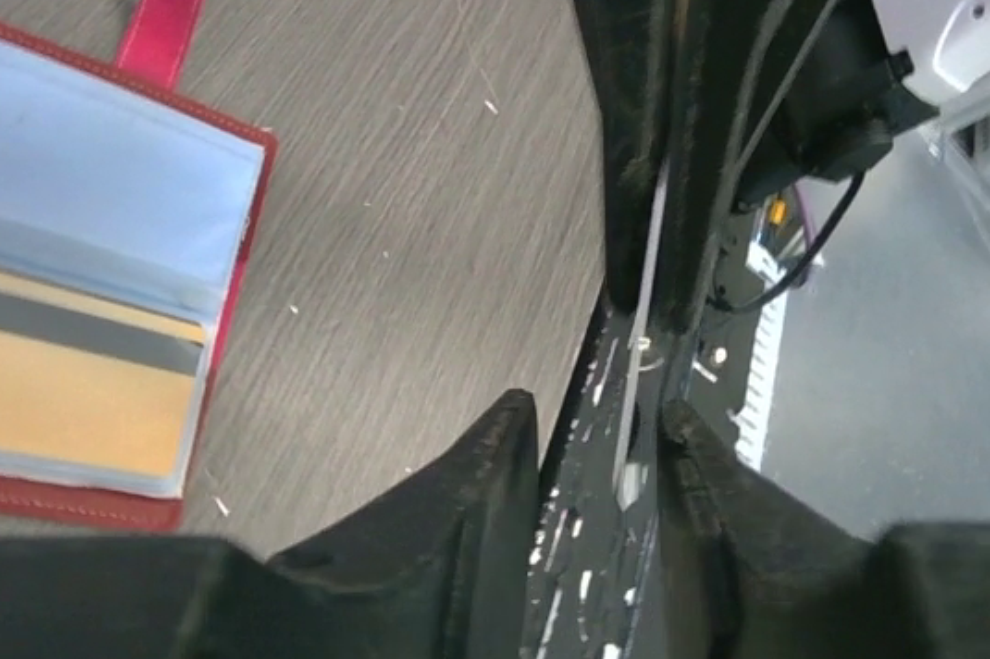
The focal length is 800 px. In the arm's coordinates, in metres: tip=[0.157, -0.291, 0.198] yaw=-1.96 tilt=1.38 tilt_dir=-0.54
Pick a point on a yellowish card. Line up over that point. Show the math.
Yellowish card: at (8, 395)
Where the gripper would land: (272, 543)
Gap right in the image ≈ -0.087 m
Gap up in the image ≈ 0.031 m
Image right, in the arm's axes = (cos(yaw), sin(yaw)) = (cos(-1.96), sin(-1.96)) = (-0.379, -0.925)
Image up, in the arm's axes = (-sin(yaw), cos(yaw)) = (0.925, -0.379)
Move = gap right × image right + gap up × image up = -0.087 × (-0.379, -0.925) + 0.031 × (0.925, -0.379) = (0.062, 0.069) m
Target = tip + move = (0.157, -0.291) + (0.062, 0.069) = (0.219, -0.222) m
Length of the move = √(0.062² + 0.069²) = 0.093 m
Lined up to begin with (within 0.02 m)? 0.093 ≥ 0.02, so no
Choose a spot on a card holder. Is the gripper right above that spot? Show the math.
Card holder: at (100, 173)
Where the gripper would land: (272, 543)
Gap right in the image ≈ -0.082 m
Gap up in the image ≈ 0.111 m
Image right, in the arm's axes = (cos(yaw), sin(yaw)) = (cos(-1.96), sin(-1.96)) = (-0.379, -0.925)
Image up, in the arm's axes = (-sin(yaw), cos(yaw)) = (0.925, -0.379)
Move = gap right × image right + gap up × image up = -0.082 × (-0.379, -0.925) + 0.111 × (0.925, -0.379) = (0.134, 0.034) m
Target = tip + move = (0.157, -0.291) + (0.134, 0.034) = (0.291, -0.257) m
Length of the move = √(0.134² + 0.034²) = 0.138 m
Lined up (within 0.02 m)? 0.138 ≥ 0.02, so no
